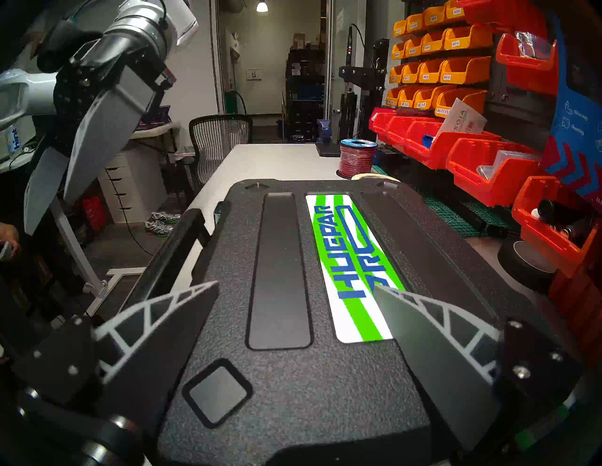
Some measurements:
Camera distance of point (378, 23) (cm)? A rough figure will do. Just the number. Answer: 94
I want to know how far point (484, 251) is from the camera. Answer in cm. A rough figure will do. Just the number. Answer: 33
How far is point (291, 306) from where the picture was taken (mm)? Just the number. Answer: 109
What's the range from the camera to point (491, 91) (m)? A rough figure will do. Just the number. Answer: 0.39
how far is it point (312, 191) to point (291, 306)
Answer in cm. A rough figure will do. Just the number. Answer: 14
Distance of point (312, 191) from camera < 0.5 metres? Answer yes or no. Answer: yes
